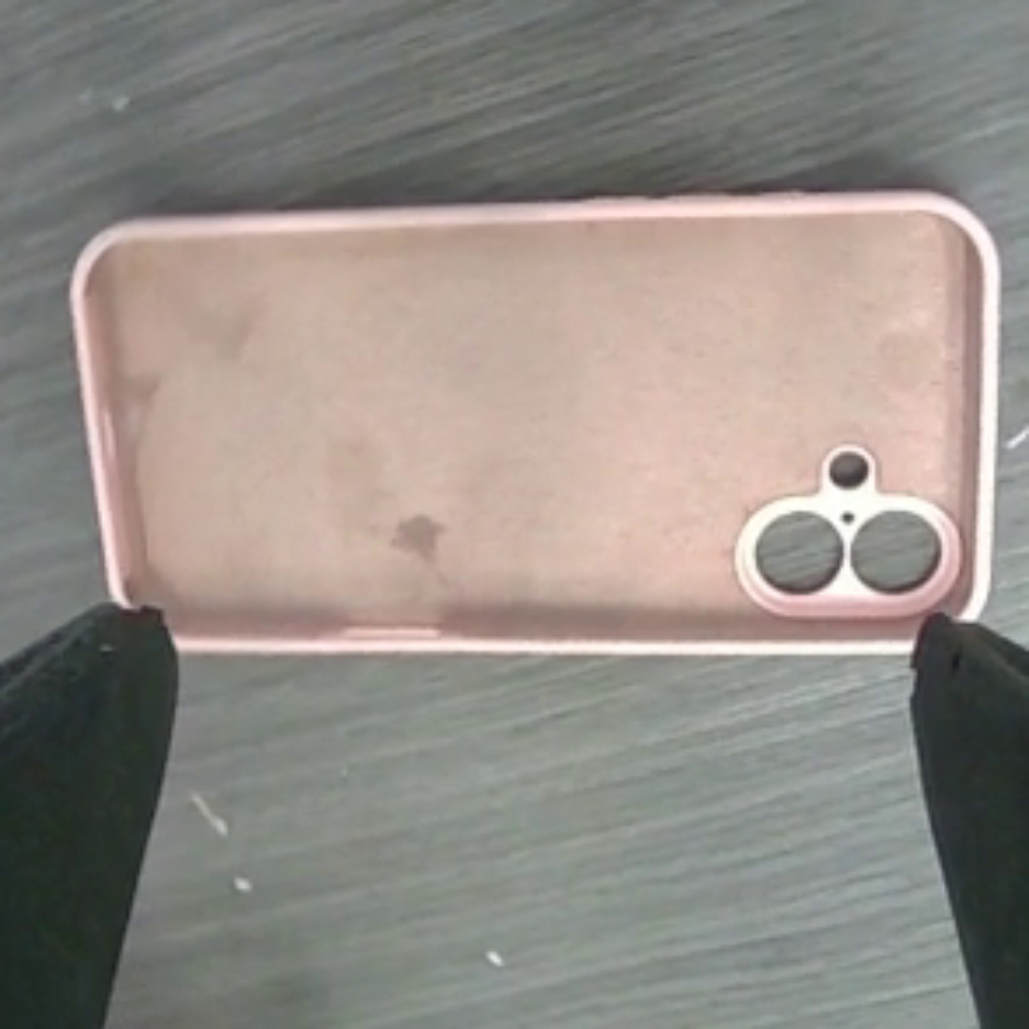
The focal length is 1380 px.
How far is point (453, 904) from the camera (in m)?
0.29
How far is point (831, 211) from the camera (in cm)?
23.5
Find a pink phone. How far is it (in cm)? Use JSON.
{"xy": [610, 421], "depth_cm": 25.0}
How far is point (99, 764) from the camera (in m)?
0.12
